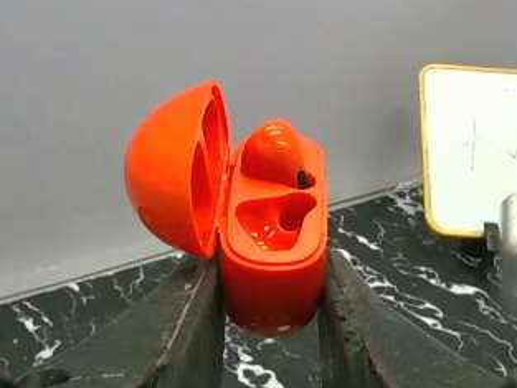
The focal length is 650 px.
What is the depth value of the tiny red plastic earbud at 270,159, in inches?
About 5 in from the camera.
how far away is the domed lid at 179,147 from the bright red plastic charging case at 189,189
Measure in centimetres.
The distance is about 1 cm.
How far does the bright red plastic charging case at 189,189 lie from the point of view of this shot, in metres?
Close to 0.11 m.
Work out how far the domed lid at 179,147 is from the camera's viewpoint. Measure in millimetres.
Roughly 119 mm.
